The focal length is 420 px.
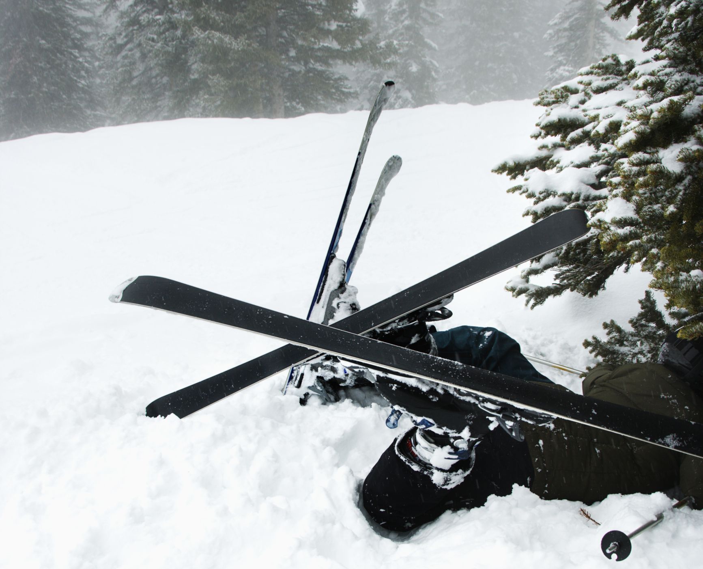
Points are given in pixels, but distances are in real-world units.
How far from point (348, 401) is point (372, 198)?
1.37 m

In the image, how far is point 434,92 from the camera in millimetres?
27281

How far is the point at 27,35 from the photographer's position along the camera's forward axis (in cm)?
2062

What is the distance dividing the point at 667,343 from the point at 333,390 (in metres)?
1.95

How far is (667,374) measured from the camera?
2.09 meters

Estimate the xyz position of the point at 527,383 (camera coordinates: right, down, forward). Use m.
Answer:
(0.65, 0.36, 1.55)

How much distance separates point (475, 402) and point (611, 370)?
1313 millimetres

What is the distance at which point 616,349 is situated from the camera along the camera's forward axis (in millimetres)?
3211

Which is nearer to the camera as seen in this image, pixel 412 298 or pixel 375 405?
pixel 412 298

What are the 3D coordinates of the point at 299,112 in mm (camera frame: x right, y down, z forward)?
(-2493, -8312, 20406)

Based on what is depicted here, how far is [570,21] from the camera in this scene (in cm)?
2523

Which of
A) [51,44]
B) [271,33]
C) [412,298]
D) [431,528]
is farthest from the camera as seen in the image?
[51,44]

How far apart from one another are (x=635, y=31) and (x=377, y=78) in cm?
2508

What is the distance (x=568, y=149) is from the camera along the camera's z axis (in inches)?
118

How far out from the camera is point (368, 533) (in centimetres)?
184

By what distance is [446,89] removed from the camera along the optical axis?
109 feet

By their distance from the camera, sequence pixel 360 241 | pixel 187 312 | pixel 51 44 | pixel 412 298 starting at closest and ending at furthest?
pixel 187 312 < pixel 412 298 < pixel 360 241 < pixel 51 44

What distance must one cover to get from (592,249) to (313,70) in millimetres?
18925

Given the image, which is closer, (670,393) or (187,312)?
(187,312)

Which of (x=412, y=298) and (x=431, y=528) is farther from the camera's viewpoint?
(x=431, y=528)

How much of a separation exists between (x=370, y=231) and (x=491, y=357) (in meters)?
4.67

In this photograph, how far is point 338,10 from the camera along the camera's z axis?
54.9ft

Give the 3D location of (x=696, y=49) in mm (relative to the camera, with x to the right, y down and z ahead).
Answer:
(1677, -1142, 2049)
